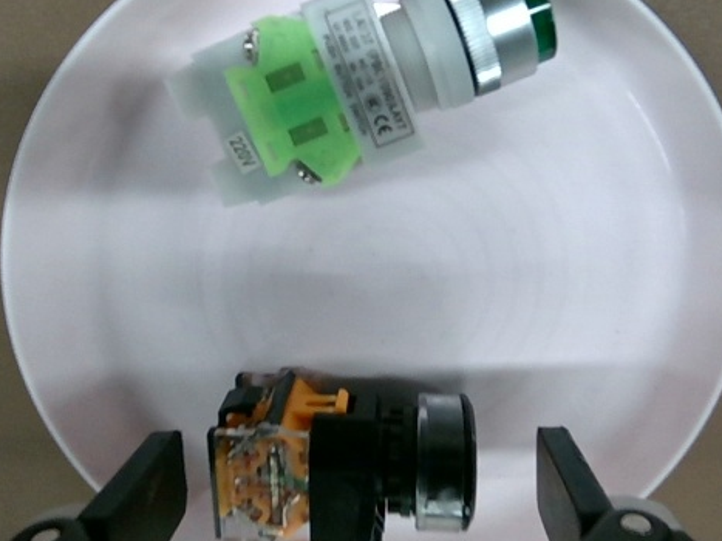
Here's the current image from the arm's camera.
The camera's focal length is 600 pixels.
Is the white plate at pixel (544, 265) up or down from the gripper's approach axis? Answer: up
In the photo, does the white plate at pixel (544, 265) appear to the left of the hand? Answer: nope
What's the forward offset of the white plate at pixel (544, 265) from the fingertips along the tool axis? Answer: ~0.6 cm
